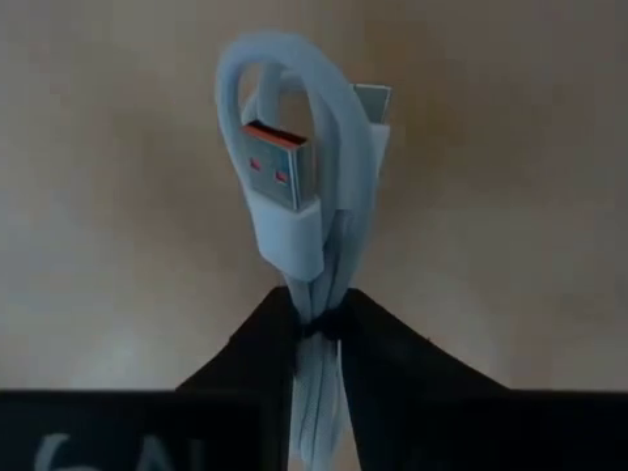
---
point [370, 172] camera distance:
83 millimeters
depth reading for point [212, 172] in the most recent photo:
117 millimeters
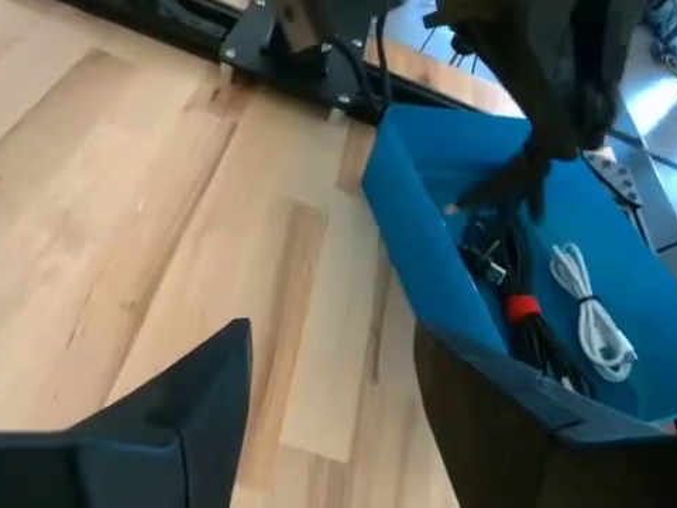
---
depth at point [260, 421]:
247 millimeters
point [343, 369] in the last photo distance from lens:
284 millimeters
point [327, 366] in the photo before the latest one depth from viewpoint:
100 millimeters
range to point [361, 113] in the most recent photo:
434 millimeters
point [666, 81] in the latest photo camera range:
3384 millimeters
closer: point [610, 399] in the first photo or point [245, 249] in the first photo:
point [610, 399] in the first photo
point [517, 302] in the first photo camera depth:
136 millimeters
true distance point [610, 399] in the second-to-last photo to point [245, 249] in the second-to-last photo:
103 millimeters
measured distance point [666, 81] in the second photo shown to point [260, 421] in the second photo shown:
4104 millimeters
